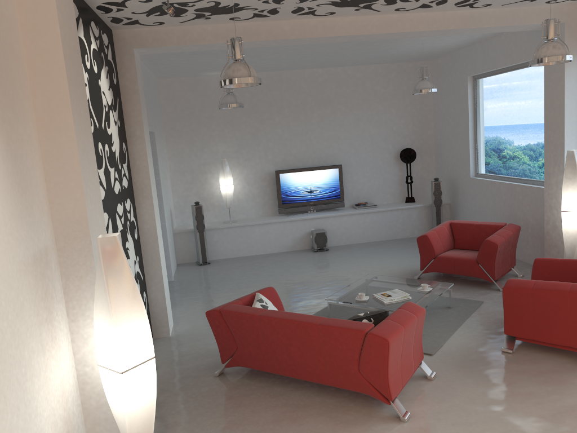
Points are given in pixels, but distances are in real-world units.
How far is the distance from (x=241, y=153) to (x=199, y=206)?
5.12 feet

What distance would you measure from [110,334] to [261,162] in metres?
7.62

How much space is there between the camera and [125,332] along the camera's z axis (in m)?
2.69

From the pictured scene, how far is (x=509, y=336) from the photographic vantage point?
4880 millimetres

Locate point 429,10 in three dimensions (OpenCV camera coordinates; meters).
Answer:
(1.61, -2.35, 5.70)

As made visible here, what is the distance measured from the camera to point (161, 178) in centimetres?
840

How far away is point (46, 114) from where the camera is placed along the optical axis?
279 centimetres

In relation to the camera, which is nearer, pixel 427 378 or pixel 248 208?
pixel 427 378

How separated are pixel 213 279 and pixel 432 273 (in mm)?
3494

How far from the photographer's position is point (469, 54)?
875 centimetres

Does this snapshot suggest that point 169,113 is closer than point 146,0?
No

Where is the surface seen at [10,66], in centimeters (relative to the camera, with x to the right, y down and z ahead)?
(-140, -75, 252)

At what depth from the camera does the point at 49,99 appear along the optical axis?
2.78 metres

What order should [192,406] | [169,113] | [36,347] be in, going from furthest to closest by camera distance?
1. [169,113]
2. [192,406]
3. [36,347]

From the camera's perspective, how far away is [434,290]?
590 centimetres

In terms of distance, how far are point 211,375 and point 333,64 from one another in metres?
6.68

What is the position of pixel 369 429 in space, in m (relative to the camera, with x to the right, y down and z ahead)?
(0.61, 1.61, 3.76)

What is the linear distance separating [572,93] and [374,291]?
137 inches

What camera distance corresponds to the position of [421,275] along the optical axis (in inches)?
294

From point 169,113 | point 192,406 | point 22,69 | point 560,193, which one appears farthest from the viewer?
point 169,113

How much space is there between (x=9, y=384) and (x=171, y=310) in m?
4.13

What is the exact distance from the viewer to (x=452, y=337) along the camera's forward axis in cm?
525

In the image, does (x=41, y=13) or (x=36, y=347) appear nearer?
(x=36, y=347)
